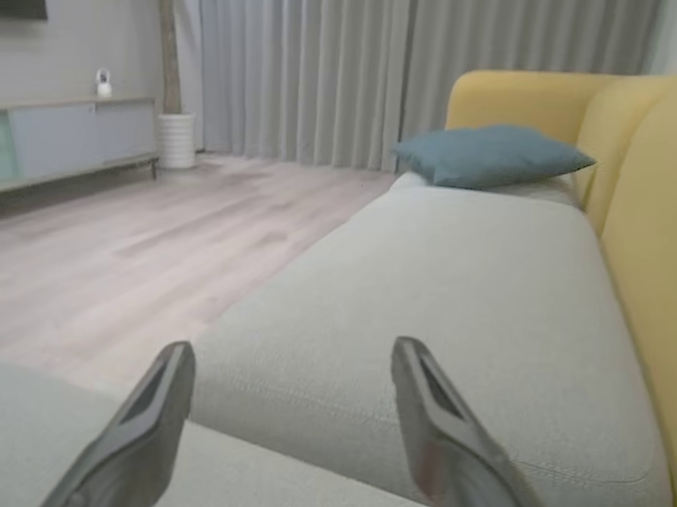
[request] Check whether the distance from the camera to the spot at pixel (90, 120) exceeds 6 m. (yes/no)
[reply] No
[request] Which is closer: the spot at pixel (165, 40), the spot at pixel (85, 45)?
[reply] The spot at pixel (85, 45)
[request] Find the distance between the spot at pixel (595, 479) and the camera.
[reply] 0.45 m
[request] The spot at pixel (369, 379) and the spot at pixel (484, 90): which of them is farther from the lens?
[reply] The spot at pixel (484, 90)
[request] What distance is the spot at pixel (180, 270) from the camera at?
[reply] 1.74 m
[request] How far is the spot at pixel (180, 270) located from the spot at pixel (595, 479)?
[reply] 1.53 m
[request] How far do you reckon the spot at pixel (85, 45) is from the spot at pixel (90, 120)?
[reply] 0.60 m
